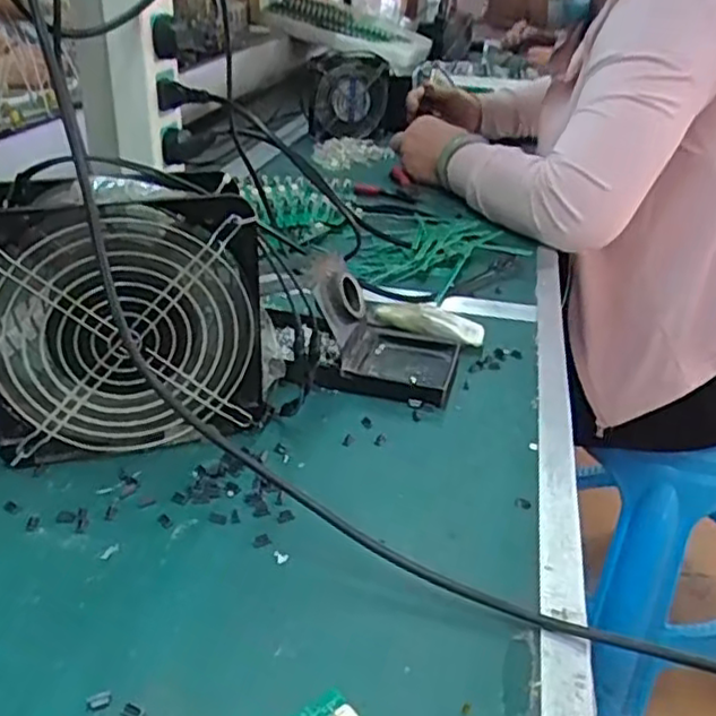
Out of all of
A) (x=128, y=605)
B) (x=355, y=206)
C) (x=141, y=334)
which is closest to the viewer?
(x=128, y=605)

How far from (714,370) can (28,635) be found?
79.8 centimetres

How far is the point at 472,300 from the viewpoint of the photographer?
63.5 cm

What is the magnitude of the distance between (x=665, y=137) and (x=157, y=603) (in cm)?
66.3

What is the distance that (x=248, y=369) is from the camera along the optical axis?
0.437 m

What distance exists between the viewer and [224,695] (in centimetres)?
29.6

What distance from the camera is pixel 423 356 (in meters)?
0.532

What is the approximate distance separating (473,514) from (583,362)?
0.523 metres

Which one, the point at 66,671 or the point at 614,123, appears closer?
the point at 66,671

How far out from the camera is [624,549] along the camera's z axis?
41.23 inches

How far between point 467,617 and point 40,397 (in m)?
0.250

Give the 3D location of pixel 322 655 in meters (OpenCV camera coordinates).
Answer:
(-0.015, 0.127, 0.317)

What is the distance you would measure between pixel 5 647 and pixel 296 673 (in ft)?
0.415

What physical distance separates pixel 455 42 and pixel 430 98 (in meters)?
0.961

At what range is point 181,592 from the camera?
0.344m

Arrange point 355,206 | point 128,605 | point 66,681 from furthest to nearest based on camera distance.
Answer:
point 355,206
point 128,605
point 66,681

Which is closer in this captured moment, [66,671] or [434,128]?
[66,671]

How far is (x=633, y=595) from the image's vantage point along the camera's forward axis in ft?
3.492

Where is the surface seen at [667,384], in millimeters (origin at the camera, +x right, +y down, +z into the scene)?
(367, 31, 880)

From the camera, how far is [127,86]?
571mm

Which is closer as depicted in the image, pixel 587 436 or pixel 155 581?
pixel 155 581

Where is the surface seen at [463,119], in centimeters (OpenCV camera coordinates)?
(16.0, -36.5, 112.1)

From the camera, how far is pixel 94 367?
39.9cm
